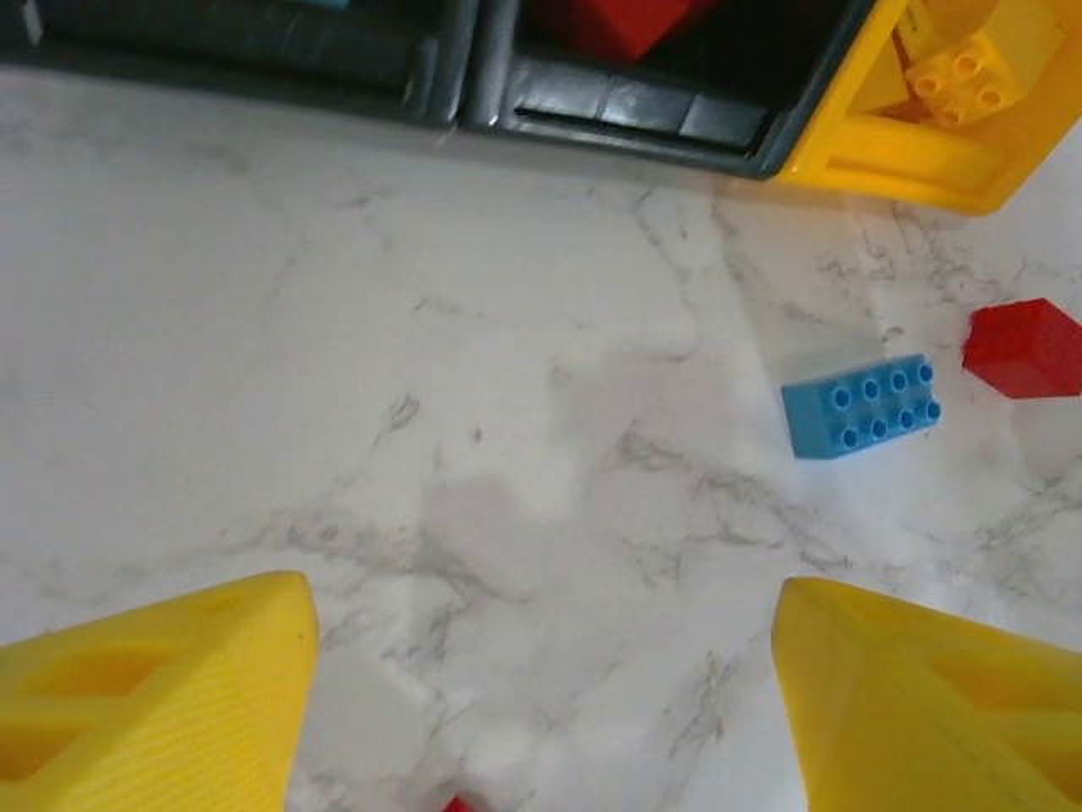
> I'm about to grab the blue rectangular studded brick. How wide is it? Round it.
0.03 m
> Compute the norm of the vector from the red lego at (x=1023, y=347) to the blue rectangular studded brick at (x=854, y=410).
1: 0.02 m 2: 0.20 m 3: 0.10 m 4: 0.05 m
3
